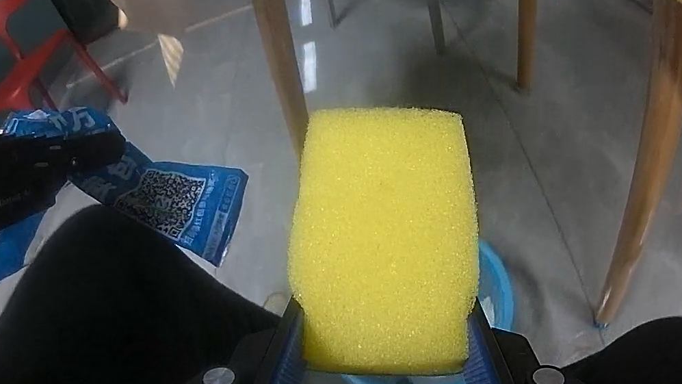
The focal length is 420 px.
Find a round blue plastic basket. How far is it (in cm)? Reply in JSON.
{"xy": [493, 294], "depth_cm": 65.6}
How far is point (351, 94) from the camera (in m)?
1.15
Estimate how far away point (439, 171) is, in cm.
13.5
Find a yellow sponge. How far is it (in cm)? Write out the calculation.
Pixel: (383, 235)
Edges: (290, 241), (477, 241)
Span in the image = 477 - 290 = 187 px
True span ~ 5.6 cm
Distance from the camera = focal length * true span / span in the image = 420 * 5.6 / 187 = 12.6 cm
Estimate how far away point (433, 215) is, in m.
0.13
